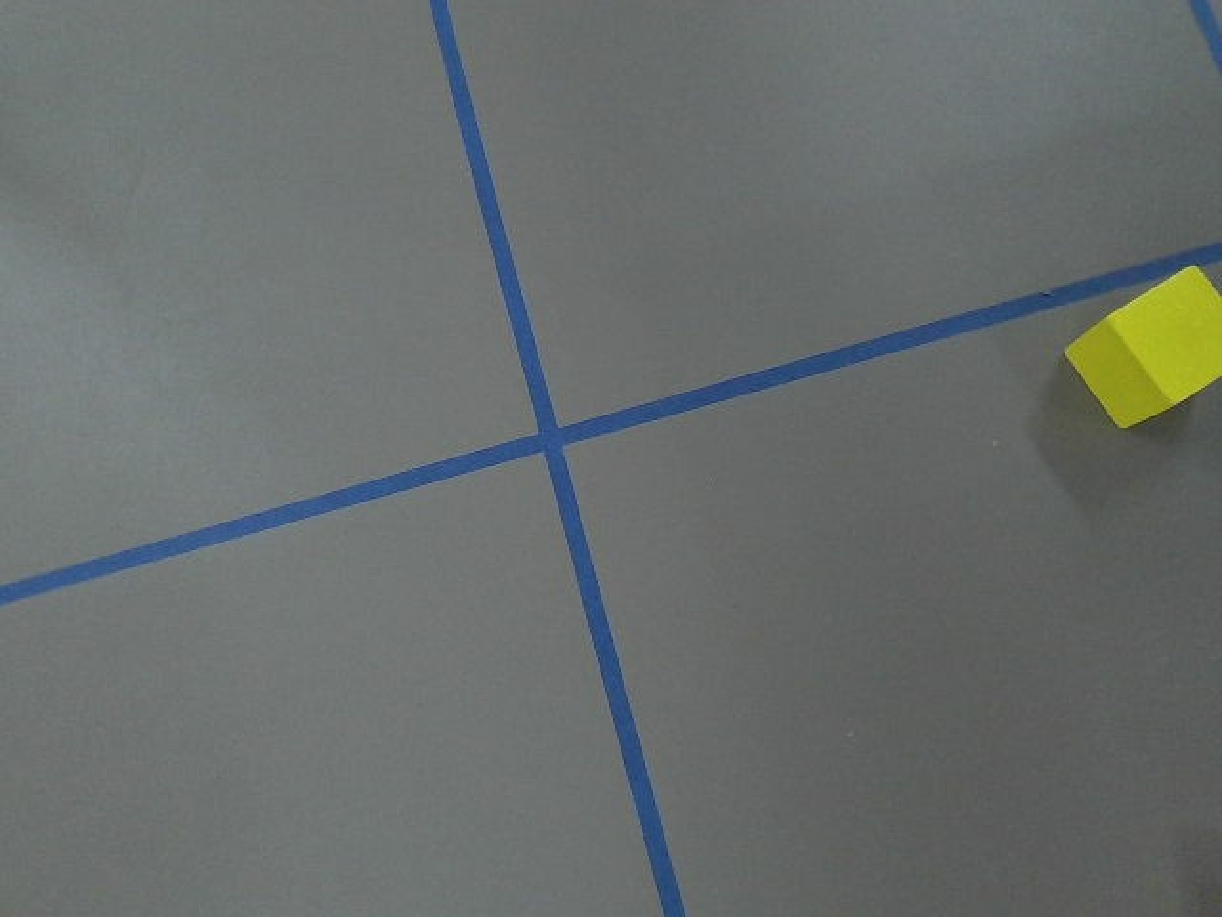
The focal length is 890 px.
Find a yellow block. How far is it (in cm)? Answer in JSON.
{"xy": [1148, 346], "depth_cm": 39.7}
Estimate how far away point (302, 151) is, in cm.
50.6
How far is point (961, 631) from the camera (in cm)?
43.2
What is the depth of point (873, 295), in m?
0.46
